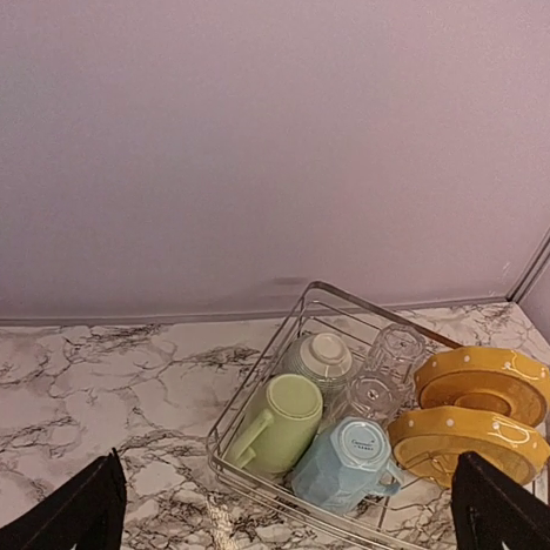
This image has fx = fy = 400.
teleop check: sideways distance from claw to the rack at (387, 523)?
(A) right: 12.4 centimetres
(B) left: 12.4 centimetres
(A) right: 12.4 centimetres
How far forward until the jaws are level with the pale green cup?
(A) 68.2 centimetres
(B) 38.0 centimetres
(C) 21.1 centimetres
(C) 21.1 centimetres
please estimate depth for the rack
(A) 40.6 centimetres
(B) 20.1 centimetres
(A) 40.6 centimetres
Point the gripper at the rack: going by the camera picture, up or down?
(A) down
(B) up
(A) down
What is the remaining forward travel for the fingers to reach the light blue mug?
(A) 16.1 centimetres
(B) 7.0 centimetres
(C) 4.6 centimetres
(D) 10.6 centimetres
(A) 16.1 centimetres
